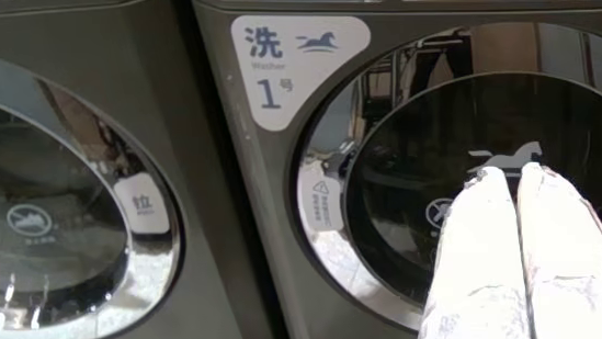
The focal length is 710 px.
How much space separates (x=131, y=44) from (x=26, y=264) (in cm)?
43.1

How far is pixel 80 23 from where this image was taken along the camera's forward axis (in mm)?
851

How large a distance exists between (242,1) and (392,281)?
17.88 inches

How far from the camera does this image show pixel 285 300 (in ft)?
3.670

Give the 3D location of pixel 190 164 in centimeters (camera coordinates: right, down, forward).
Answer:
(-13.6, -0.5, 98.2)

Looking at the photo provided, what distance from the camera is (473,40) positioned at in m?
0.760

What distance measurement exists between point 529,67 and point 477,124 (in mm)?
100

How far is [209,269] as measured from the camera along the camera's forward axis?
3.609 ft

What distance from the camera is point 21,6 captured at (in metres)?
0.840

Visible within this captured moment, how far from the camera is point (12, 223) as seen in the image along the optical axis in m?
1.075

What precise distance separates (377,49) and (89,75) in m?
0.336

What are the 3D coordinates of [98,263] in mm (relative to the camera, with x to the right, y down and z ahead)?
(-285, 139, 1117)

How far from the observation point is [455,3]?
731 millimetres

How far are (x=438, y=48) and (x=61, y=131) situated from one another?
0.472 meters

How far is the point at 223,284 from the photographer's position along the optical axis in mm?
1125

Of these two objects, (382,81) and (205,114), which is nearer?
(382,81)

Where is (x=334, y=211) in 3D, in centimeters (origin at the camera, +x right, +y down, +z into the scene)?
(4.7, 5.5, 95.3)

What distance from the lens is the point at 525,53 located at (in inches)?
30.01

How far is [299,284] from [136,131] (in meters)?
0.317

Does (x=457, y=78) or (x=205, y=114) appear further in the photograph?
(x=205, y=114)

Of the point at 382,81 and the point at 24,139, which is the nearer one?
the point at 382,81
